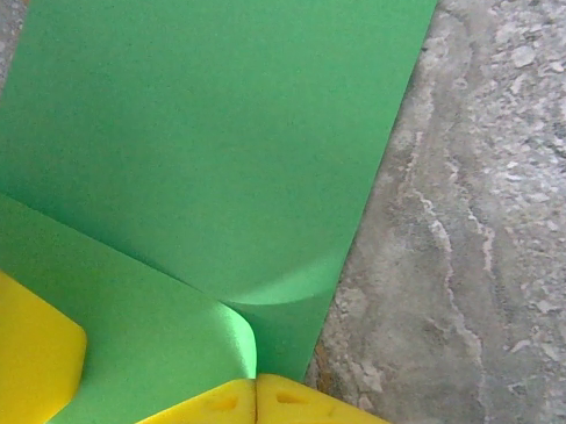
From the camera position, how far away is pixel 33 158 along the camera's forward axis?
111 millimetres

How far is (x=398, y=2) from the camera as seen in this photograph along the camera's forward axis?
0.097m

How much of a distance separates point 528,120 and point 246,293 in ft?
0.214

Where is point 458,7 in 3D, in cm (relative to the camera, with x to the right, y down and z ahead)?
(3.5, -4.1, 9.5)

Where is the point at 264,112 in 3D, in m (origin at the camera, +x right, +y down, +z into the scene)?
(-0.004, -0.022, 0.100)

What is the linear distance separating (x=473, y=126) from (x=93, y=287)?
0.090 m

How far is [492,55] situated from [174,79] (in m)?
0.067

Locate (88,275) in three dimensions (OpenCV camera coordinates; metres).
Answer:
(-0.046, 0.015, 0.104)

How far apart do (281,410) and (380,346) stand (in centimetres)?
2.7

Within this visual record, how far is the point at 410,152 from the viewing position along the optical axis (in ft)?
0.308

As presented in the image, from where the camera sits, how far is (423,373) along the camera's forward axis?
8.9 cm

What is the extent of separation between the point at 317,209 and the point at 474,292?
34 mm

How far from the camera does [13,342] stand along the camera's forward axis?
0.231 feet

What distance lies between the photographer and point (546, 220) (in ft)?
0.288

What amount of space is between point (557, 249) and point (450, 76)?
0.039 m

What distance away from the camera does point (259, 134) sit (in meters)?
0.100

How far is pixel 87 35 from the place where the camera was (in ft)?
0.366

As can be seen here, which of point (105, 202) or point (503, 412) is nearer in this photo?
point (503, 412)

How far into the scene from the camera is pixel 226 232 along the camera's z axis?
0.099 metres
